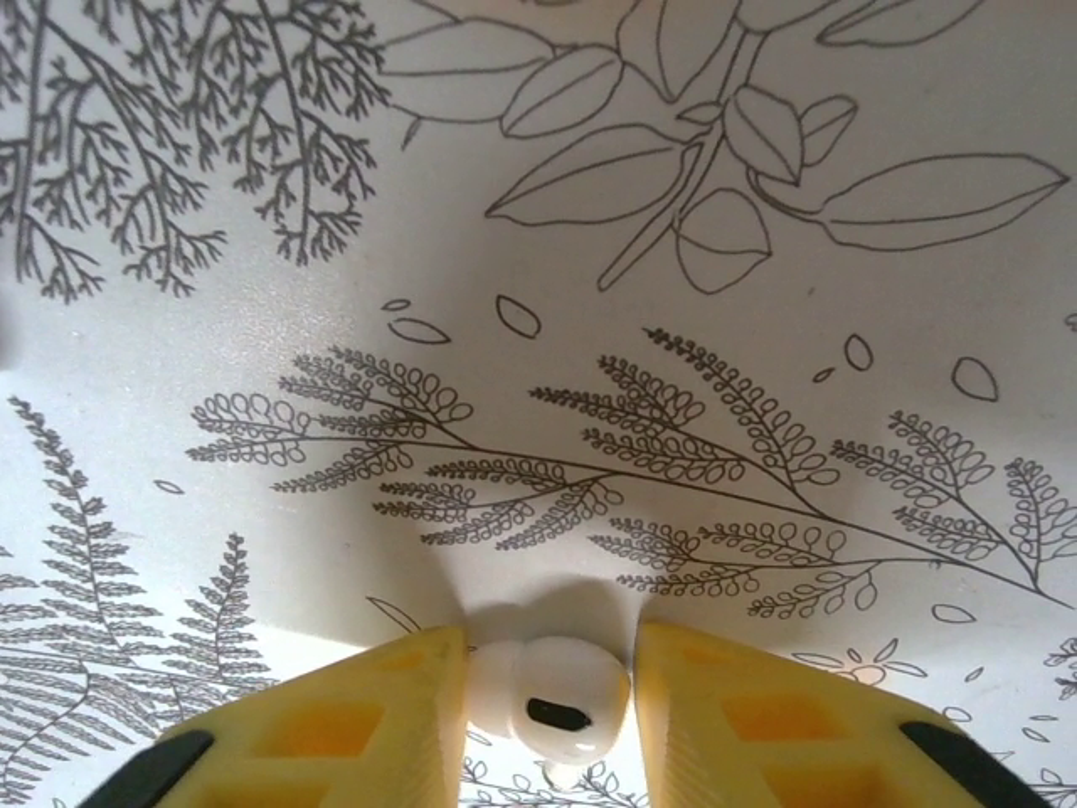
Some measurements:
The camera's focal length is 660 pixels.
The small white rounded plastic earbud seen at x=551, y=694 — how wide is it in reality? Tell me briefly. That'd be about 21 mm.
what is distance of the small white rounded plastic earbud seen at x=551, y=694 to the camera
Tell me briefly. I'd say 86 mm.
